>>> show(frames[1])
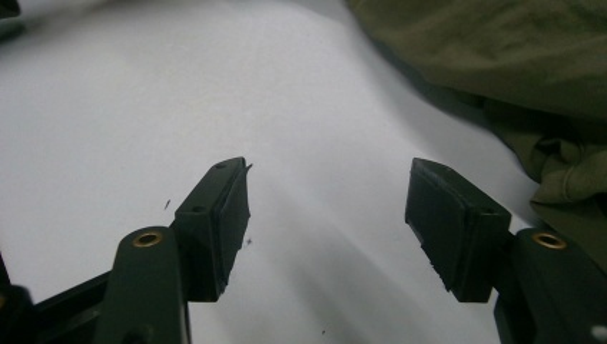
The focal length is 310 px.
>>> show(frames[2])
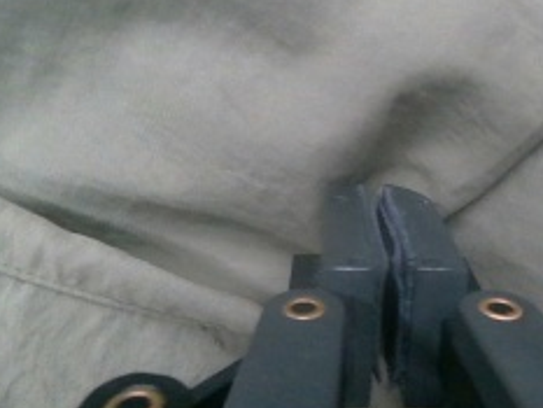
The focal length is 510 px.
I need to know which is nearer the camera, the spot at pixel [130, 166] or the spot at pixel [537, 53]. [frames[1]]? The spot at pixel [537, 53].
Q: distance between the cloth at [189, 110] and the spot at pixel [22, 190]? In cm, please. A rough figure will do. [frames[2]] 5 cm.
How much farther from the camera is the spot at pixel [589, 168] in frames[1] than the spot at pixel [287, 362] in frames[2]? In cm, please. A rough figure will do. 6 cm.
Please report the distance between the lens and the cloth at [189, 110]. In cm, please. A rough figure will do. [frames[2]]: 14 cm.
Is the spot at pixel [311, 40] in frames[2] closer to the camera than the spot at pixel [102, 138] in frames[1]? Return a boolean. True
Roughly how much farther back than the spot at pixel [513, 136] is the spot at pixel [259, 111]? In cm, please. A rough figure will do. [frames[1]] 3 cm.
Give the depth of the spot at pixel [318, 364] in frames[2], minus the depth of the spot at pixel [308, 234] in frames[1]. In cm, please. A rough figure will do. -7 cm.
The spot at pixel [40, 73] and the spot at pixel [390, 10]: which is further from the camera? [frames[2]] The spot at pixel [40, 73].
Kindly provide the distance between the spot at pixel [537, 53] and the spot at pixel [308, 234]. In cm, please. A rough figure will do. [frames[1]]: 11 cm.
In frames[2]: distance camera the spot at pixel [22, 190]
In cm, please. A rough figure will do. 15 cm.
